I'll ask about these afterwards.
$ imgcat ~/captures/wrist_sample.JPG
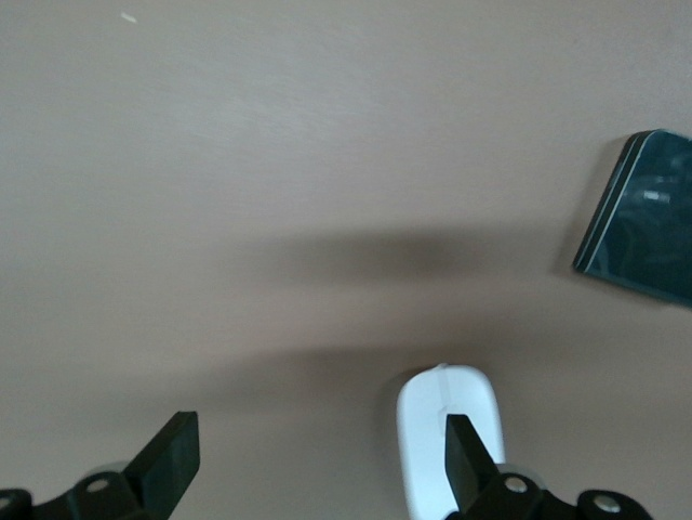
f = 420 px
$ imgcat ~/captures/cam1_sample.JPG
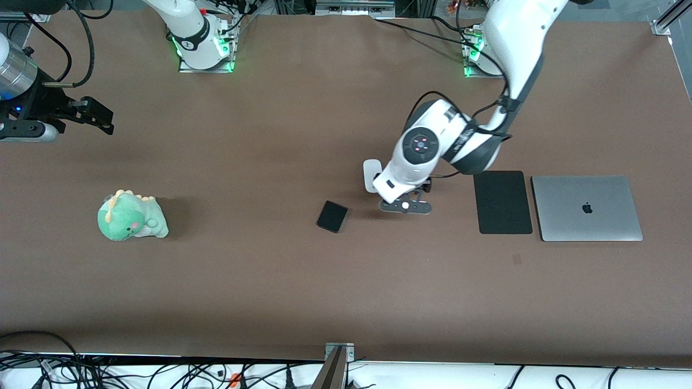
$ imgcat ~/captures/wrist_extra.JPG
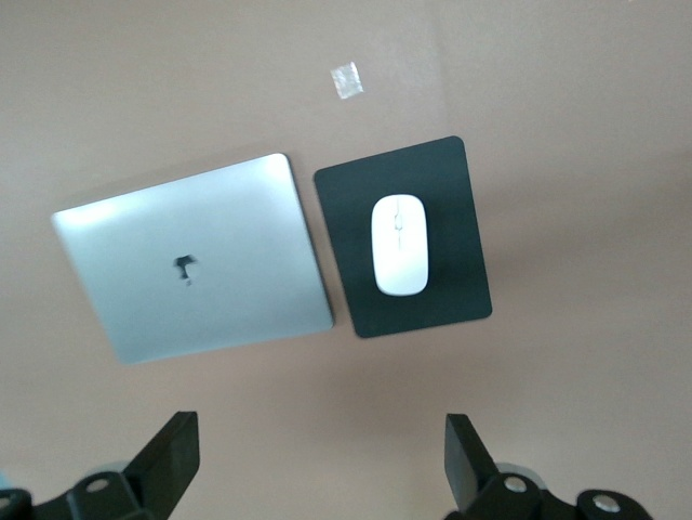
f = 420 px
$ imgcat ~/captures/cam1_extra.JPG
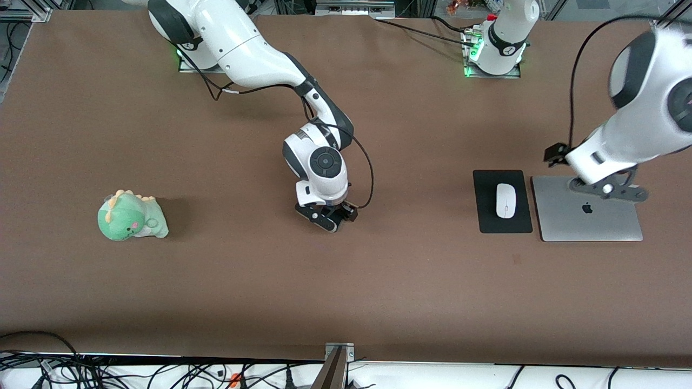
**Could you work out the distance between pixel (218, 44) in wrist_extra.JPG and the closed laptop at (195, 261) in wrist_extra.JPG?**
The estimated distance from the closed laptop at (195, 261) in wrist_extra.JPG to pixel (218, 44) in wrist_extra.JPG is 0.237m.

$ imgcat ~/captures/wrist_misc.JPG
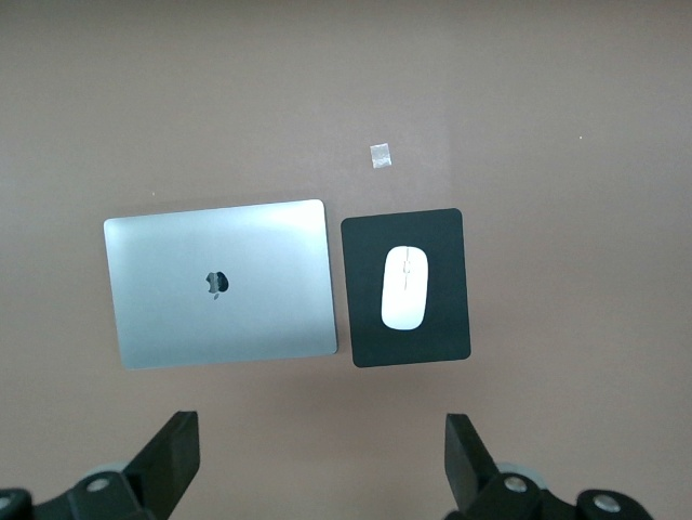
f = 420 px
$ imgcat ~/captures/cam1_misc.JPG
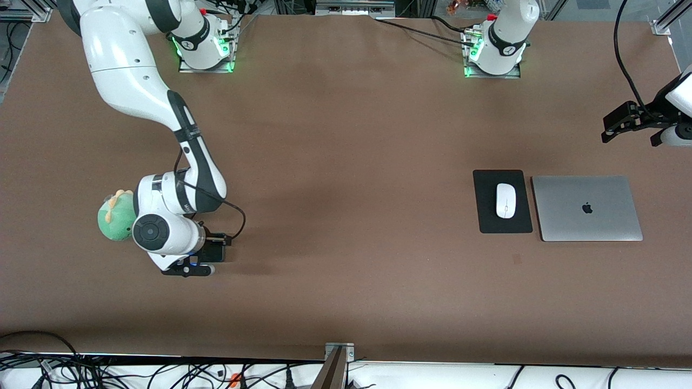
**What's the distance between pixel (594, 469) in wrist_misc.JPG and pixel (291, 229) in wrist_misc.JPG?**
The distance from pixel (594, 469) in wrist_misc.JPG to pixel (291, 229) in wrist_misc.JPG is 0.540m.

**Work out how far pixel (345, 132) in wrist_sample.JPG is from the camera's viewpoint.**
The distance between the lens and pixel (345, 132) in wrist_sample.JPG is 0.229m.

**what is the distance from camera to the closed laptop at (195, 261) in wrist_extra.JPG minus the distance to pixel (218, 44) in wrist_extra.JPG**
Depth-wise, the closed laptop at (195, 261) in wrist_extra.JPG exceeds pixel (218, 44) in wrist_extra.JPG by 0.067m.

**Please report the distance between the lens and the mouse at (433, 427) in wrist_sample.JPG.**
The camera sees the mouse at (433, 427) in wrist_sample.JPG at a depth of 0.252m.

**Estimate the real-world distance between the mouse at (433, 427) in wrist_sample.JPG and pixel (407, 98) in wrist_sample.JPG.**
The segment joining the mouse at (433, 427) in wrist_sample.JPG and pixel (407, 98) in wrist_sample.JPG has a length of 0.190m.

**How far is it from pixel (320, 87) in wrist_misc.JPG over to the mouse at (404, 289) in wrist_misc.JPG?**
The real-world distance between pixel (320, 87) in wrist_misc.JPG and the mouse at (404, 289) in wrist_misc.JPG is approximately 0.288m.

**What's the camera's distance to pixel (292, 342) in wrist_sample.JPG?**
The range from the camera to pixel (292, 342) in wrist_sample.JPG is 0.254m.

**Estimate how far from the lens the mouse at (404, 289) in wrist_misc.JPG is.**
Seen from the camera, the mouse at (404, 289) in wrist_misc.JPG lies at a depth of 0.552m.

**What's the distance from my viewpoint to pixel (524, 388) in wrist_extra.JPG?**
The image puts pixel (524, 388) in wrist_extra.JPG at a depth of 0.504m.

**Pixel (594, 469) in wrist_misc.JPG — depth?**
The depth of pixel (594, 469) in wrist_misc.JPG is 0.585m.

